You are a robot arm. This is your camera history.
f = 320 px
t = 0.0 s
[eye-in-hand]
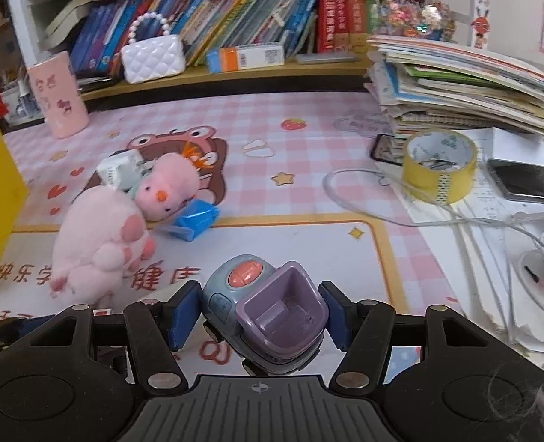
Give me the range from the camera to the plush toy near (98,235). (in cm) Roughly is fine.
about 21 cm

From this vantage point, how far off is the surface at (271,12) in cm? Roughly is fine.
about 53 cm

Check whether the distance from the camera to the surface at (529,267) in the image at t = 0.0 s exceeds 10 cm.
yes

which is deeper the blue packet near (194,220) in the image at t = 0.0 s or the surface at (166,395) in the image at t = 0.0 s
the blue packet near (194,220) in the image at t = 0.0 s

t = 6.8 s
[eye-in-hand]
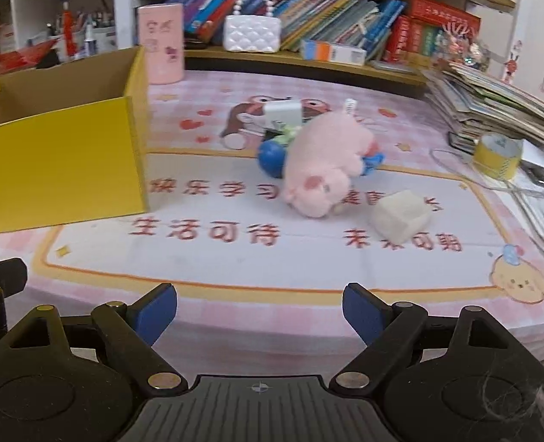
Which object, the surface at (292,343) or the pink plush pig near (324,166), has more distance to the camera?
the pink plush pig near (324,166)

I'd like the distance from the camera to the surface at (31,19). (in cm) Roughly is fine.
about 61 cm

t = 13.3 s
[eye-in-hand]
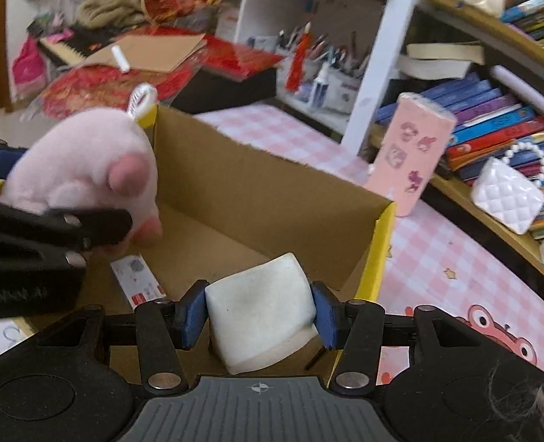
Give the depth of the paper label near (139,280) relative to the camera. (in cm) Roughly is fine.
about 25 cm

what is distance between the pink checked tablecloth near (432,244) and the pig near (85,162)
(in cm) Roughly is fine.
about 43 cm

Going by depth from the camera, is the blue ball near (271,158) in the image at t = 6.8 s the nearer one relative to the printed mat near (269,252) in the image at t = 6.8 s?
no

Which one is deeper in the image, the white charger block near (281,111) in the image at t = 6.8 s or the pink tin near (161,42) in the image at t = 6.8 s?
the pink tin

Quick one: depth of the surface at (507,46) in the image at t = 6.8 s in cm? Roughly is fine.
about 54 cm

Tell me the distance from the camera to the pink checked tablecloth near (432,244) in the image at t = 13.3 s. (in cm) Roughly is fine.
about 41 cm

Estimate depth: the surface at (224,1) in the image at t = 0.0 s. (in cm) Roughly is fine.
about 52 cm

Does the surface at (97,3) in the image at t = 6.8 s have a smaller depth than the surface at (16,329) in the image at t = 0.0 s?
no

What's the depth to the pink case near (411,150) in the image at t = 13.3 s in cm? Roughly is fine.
about 38 cm

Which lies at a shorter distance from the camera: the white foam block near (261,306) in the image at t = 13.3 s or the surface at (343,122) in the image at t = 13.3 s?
the white foam block near (261,306) in the image at t = 13.3 s

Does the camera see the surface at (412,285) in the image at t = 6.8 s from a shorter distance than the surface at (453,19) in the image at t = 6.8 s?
yes

